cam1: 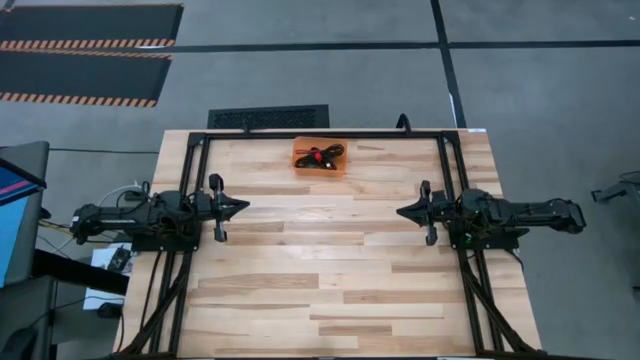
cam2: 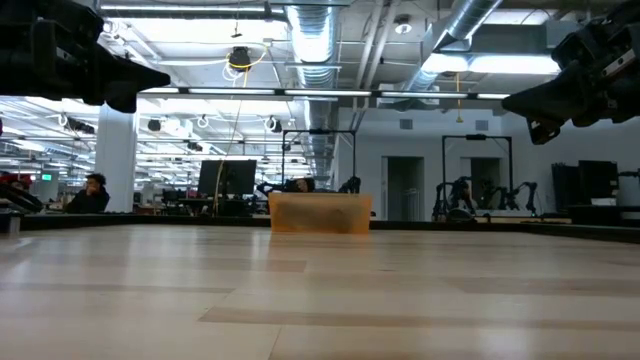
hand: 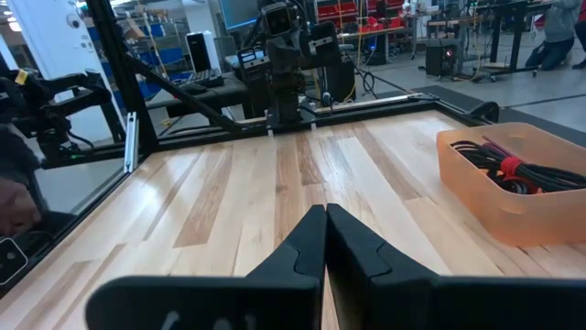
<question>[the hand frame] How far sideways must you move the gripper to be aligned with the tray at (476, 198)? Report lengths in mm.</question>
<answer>right 196</answer>
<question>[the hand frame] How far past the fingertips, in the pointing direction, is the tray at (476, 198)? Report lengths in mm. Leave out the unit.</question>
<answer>209</answer>
